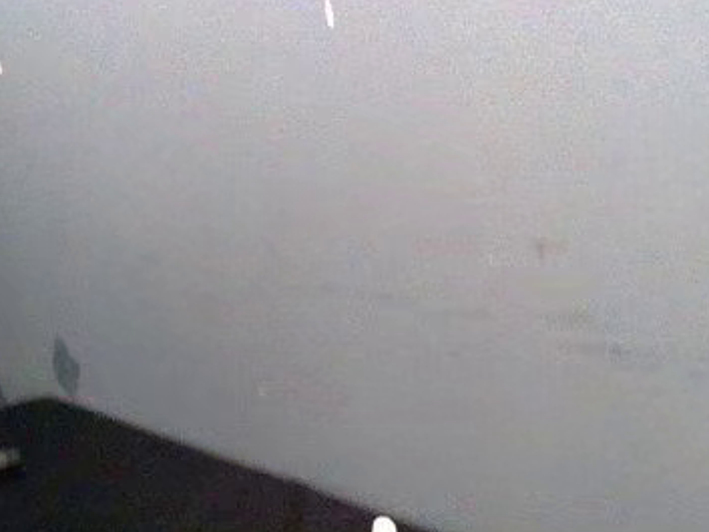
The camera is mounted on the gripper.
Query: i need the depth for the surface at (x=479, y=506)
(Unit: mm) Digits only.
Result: 529
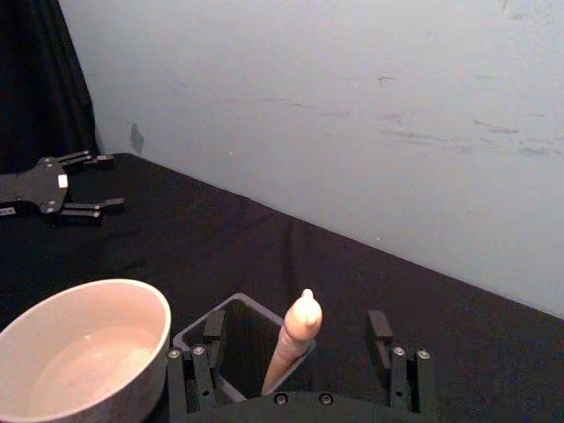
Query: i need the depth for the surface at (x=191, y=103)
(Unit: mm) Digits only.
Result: 630
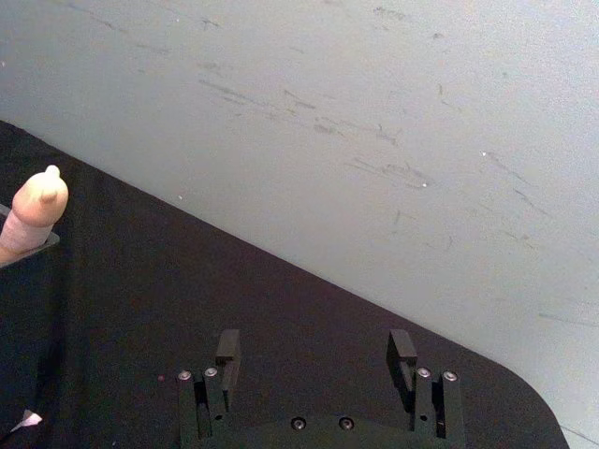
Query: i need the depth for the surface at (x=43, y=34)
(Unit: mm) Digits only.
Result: 444
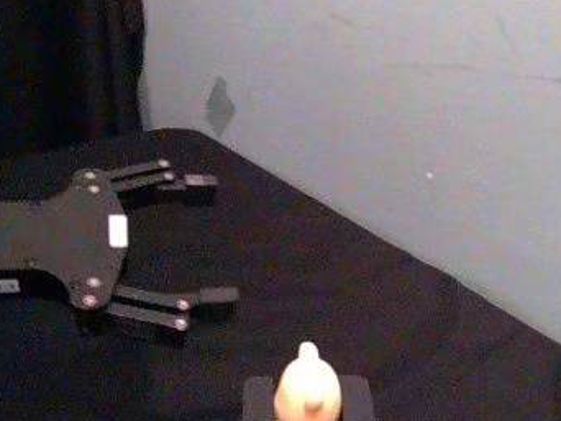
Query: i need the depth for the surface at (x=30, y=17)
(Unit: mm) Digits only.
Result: 853
